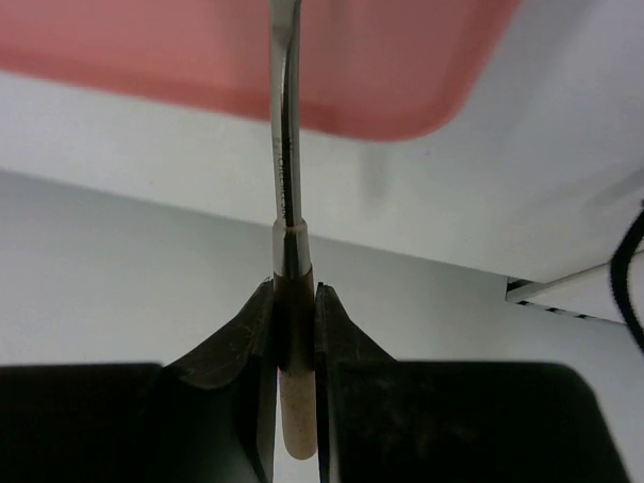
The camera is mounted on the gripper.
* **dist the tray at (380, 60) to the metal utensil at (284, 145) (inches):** 2.5
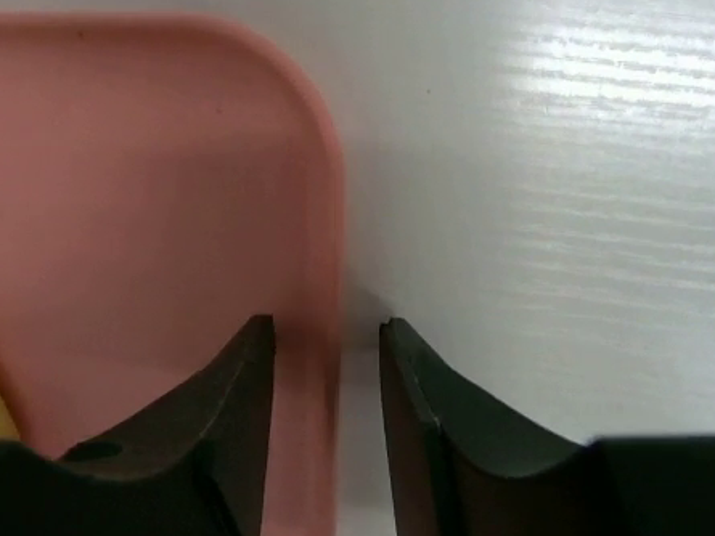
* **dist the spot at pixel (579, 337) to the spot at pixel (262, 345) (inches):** 2.9
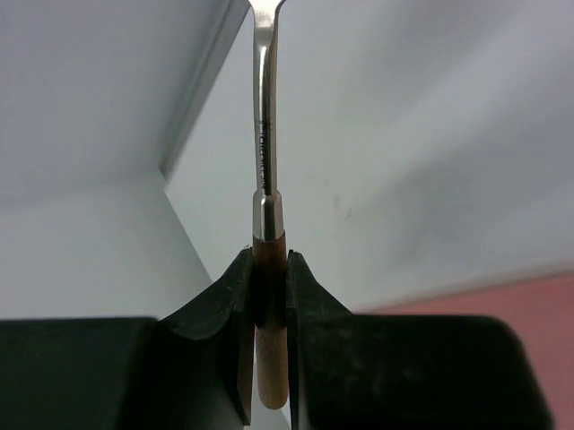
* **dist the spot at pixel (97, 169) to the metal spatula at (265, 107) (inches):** 20.6
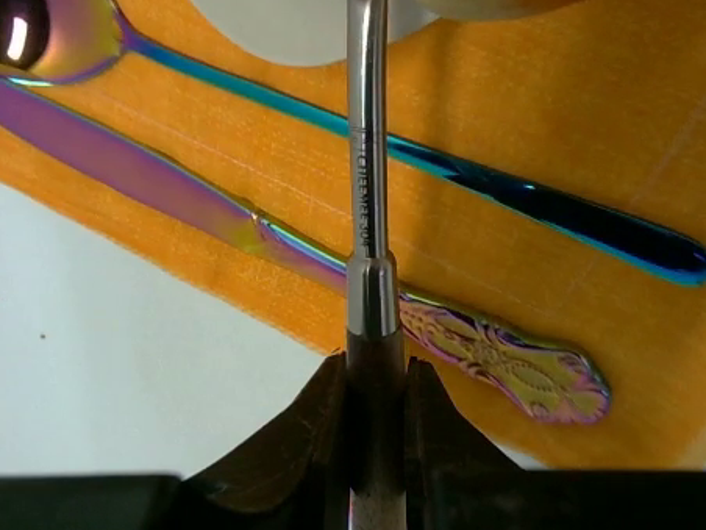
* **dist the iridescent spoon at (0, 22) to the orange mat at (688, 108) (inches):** 6.2
